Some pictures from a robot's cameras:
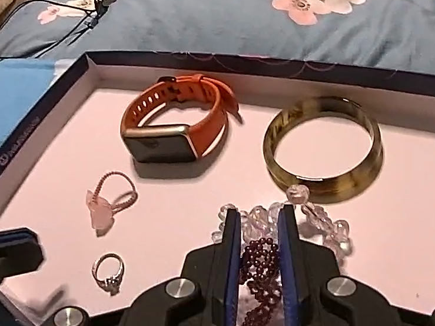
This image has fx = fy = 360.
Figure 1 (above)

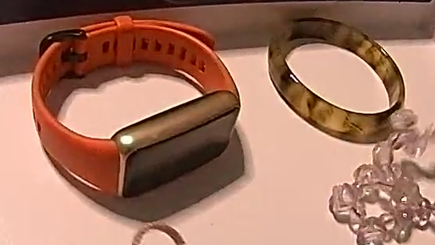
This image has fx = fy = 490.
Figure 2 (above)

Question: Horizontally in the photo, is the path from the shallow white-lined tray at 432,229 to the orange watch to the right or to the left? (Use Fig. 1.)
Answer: Left

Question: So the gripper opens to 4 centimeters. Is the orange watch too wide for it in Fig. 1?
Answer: Yes

